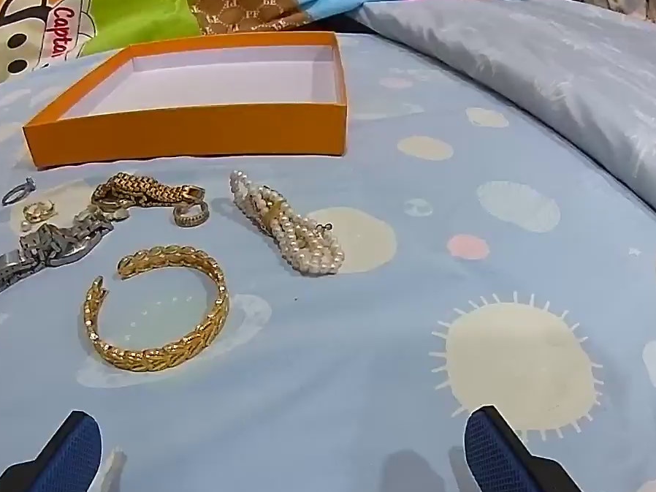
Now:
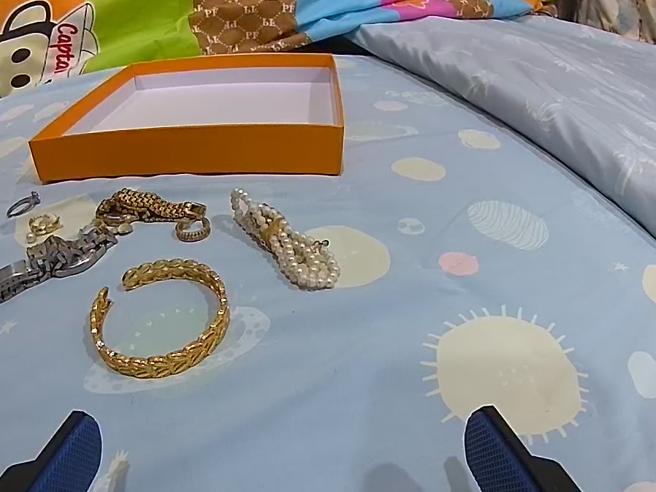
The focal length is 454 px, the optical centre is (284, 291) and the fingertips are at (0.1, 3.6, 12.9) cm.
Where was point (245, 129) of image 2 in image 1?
[244, 108]
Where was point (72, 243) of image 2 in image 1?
[67, 231]
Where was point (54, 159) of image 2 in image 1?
[49, 144]
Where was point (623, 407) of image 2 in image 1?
[638, 400]
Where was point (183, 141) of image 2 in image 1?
[182, 122]
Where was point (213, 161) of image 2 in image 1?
[213, 142]
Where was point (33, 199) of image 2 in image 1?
[28, 186]
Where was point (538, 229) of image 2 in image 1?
[549, 211]
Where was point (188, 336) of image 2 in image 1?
[185, 326]
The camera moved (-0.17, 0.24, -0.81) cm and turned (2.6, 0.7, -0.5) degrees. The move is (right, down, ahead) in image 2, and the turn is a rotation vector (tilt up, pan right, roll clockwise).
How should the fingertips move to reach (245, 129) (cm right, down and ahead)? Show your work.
In image 1: (244, 108)
Lens distortion: small
Without the rotation = (244, 108) rotated by (-2.6, -0.7, 0.5) degrees = (241, 131)
Disparity in x = 241 - 245 = -4 px, too small to triangulate
Depth by eye ≈ 24.6 cm
Right of the camera ≈ -2.2 cm
Down from the camera ≈ -9.2 cm
Offset = (right, down, depth) - fingertips = (-2.2, -9.2, 24.6) - (0.1, 3.6, 12.9) = (-2.3, -12.8, 11.7) cm
If I closed now, would that point be between the fingertips? no
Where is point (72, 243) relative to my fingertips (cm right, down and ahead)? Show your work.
In image 1: (67, 231)
Lens distortion: too large to triangulate
Depth by eye ≈ 20.9 cm
Right of the camera ≈ -10.6 cm
Down from the camera ≈ -2.4 cm
Offset = (right, down, depth) - fingertips = (-10.6, -2.4, 20.9) - (0.1, 3.6, 12.9) = (-10.7, -6.0, 8.0) cm
If I closed now, would that point be between the fingertips? no
